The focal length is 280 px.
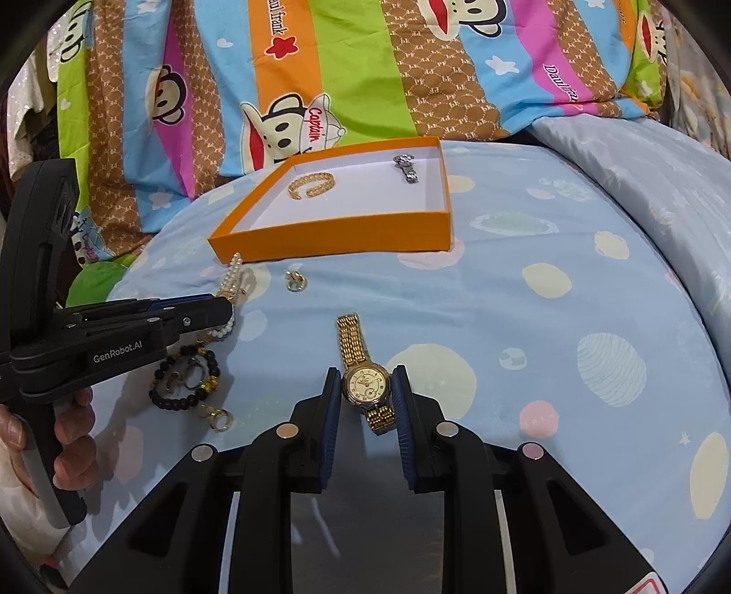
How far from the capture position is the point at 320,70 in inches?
15.52

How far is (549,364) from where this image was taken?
119 mm

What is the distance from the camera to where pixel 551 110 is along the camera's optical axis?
31.6 cm

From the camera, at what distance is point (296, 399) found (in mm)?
140

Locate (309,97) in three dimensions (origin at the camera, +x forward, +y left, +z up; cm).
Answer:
(41.7, 10.8, 39.6)

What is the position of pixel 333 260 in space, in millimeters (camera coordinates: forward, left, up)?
(208, 25, 35)

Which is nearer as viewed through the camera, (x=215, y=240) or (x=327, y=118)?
(x=215, y=240)

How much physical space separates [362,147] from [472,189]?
16.4 cm

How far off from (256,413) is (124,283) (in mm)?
350

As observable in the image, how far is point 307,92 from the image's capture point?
1.358 feet

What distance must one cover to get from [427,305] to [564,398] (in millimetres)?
93

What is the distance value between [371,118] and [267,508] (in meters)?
0.528

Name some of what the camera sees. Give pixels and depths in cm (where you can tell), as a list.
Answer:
- black bead bracelet [183,379]
- blue spotted sheet [571,283]: 14.7 cm
- gold watch [366,382]: 12.0 cm

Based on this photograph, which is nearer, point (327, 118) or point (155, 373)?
point (155, 373)

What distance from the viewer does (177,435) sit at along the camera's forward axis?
0.443 ft

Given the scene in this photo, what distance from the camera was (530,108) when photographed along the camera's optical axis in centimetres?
32.4

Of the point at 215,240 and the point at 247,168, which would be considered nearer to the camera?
the point at 215,240

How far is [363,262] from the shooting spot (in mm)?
200
